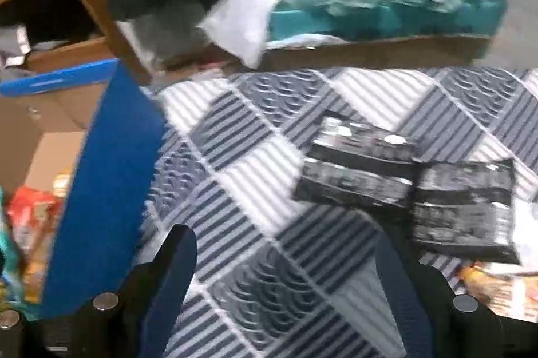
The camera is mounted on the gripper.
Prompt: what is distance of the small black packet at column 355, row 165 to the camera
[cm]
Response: It's 29.6 cm away.

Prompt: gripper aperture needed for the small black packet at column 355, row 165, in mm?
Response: Around 95 mm across.

